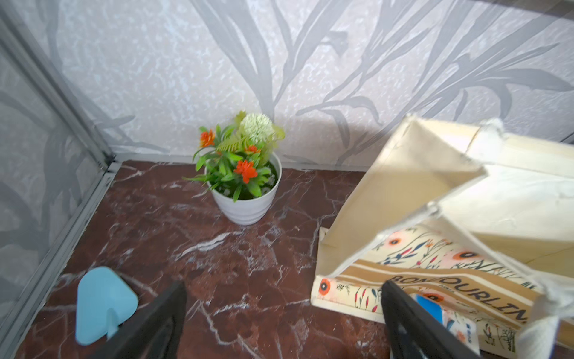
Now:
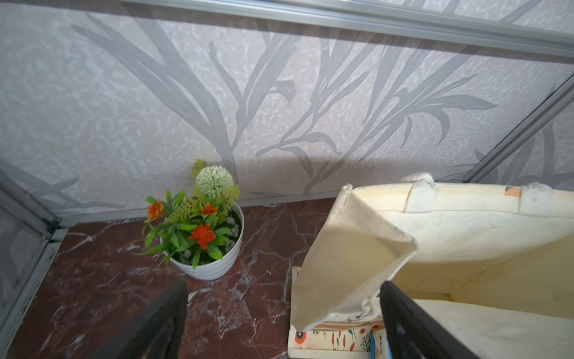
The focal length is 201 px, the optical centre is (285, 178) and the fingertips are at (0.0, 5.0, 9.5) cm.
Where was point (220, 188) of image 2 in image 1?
[263, 135]
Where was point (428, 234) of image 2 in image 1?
[483, 192]
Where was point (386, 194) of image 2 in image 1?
[448, 132]
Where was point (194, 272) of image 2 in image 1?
[233, 208]
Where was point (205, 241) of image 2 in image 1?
[247, 176]
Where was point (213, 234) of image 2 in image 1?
[255, 172]
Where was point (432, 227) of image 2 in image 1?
[490, 184]
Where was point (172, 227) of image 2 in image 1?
[219, 157]
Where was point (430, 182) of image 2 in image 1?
[499, 129]
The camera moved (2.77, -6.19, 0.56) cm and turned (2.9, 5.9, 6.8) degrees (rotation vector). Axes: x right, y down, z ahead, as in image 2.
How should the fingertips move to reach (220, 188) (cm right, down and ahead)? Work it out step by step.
In image 1: (263, 135)
Lens distortion: small, but non-square pixels can throw off triangulation
Depth by eye ≈ 33.6 cm
Right of the camera = (x - centre x) · depth / focal length = (220 - 285) · 33.6 / 201 = -10.9 cm
Down from the camera = (y - centre y) · depth / focal length = (188 - 178) · 33.6 / 201 = 1.7 cm
Offset = (right, down, depth) - fingertips = (-10.9, 1.7, 33.6) - (0.0, 5.0, 9.5) = (-10.9, -3.3, 24.1) cm
Between the fingers? no
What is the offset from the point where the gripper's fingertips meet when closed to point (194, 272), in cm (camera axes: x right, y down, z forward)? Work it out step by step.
In image 1: (233, 208)
Lens distortion: small, but non-square pixels can throw off triangulation
Depth by eye ≈ 31.0 cm
Right of the camera ≈ -14.0 cm
Down from the camera ≈ 13.6 cm
Offset = (right, down, depth) - fingertips = (-14.0, 13.6, 31.0) - (0.0, 5.0, 9.5) = (-14.0, 8.6, 21.5) cm
Between the fingers? no
